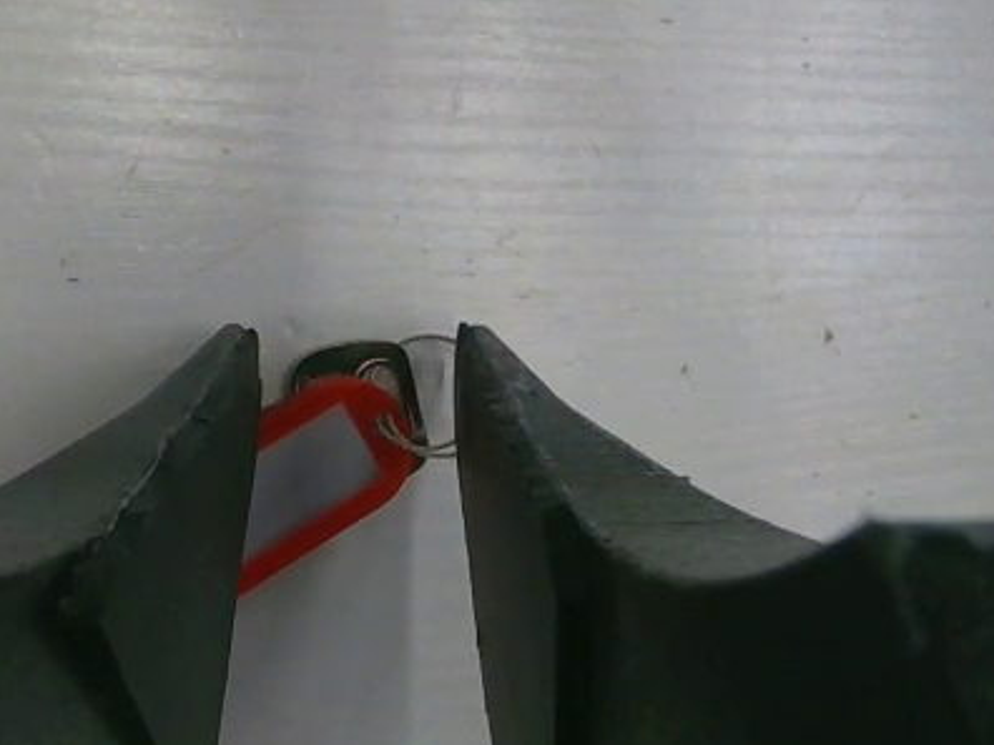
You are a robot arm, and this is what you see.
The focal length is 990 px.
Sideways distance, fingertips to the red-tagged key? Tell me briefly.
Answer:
That's 0.5 cm left.
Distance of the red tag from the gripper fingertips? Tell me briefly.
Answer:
About 1.2 cm from the red tag.
